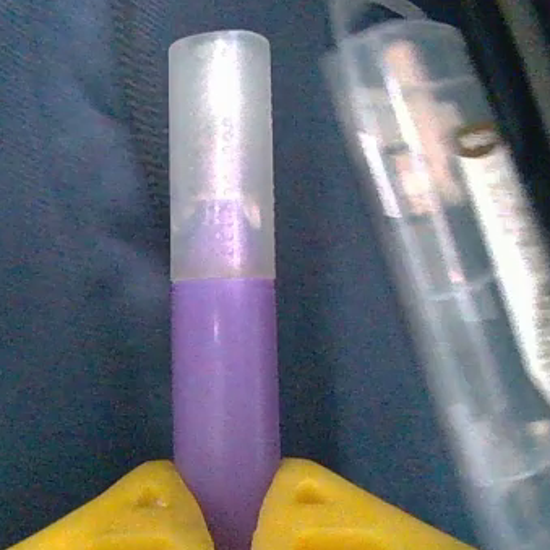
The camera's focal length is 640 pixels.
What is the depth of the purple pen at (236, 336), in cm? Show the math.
Real span ≈ 1.4 cm
Edges: (172, 338), (274, 336)
Span in pixels = √((274 − 172)² + (338 − 336)²) = 102 px
Distance from the camera = focal length × real span ÷ span in pixels = 640 × 1.4 ÷ 102 = 8.8 cm
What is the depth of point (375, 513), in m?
0.073
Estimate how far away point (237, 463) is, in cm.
8.4
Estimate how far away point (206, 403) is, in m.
0.086
